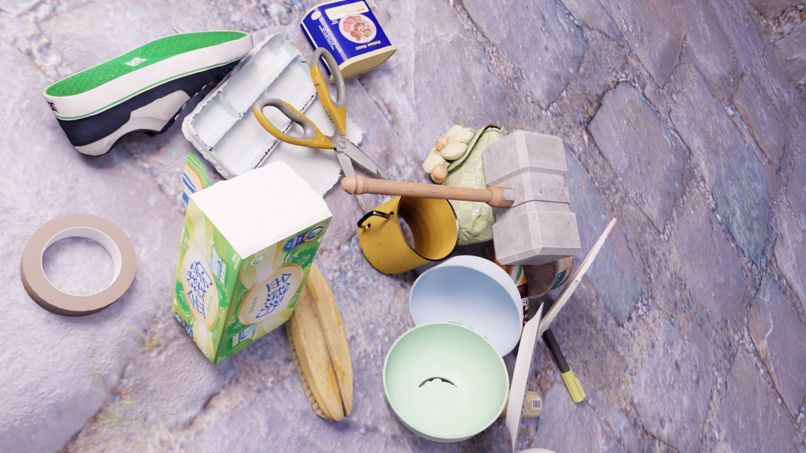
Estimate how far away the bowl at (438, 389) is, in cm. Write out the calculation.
Edges: (382, 382), (509, 382)
Physical span across the view ≈ 15.6 cm
Span in the image = 509 - 382 = 127 px
Focal length ≈ 580 px
Depth = focal length × physical span / span in the image = 580 × 15.6 / 127 = 71.2 cm
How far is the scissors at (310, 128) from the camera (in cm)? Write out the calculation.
Edges: (323, 48), (379, 176)
Physical span across the view ≈ 18.3 cm
Span in the image = √((379 - 323)² + (176 - 48)²) = 140 px
Depth = focal length × physical span / span in the image = 580 × 18.3 / 140 = 75.8 cm
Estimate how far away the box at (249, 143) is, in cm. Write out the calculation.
Edges: (226, 74), (335, 183)
Physical span across the view ≈ 19.2 cm
Span in the image = √((335 - 226)² + (183 - 74)²) = 154 px
Depth = focal length × physical span / span in the image = 580 × 19.2 / 154 = 72.3 cm
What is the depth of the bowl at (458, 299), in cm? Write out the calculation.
Edges: (412, 284), (523, 324)
Physical span across the view ≈ 15.5 cm
Span in the image = √((523 - 412)² + (324 - 284)²) = 118 px
Depth = focal length × physical span / span in the image = 580 × 15.5 / 118 = 76.2 cm
